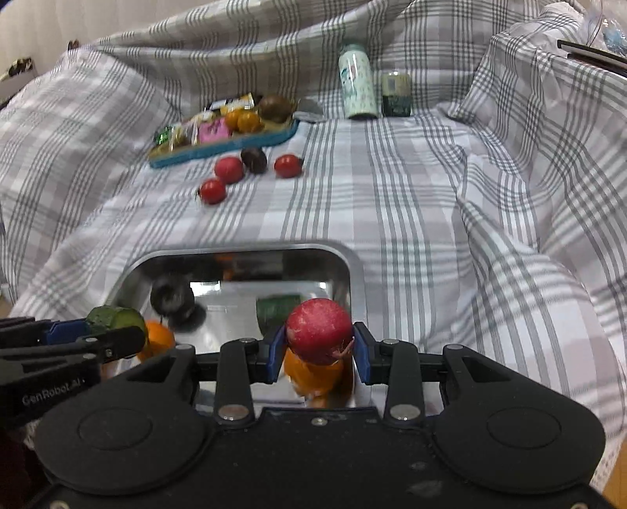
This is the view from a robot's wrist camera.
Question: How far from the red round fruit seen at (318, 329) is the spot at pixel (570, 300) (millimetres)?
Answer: 142 mm.

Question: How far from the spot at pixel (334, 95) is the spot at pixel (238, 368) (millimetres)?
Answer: 630 mm.

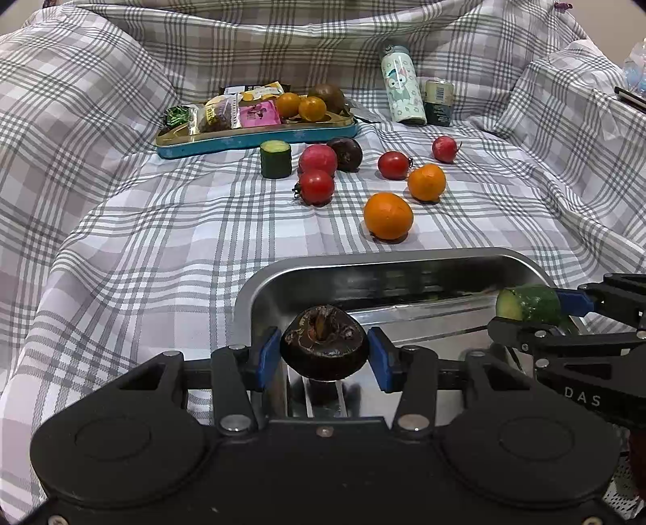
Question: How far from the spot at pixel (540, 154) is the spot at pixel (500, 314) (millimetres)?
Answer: 450 mm.

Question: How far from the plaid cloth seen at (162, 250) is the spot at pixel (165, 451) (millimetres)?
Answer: 215 mm.

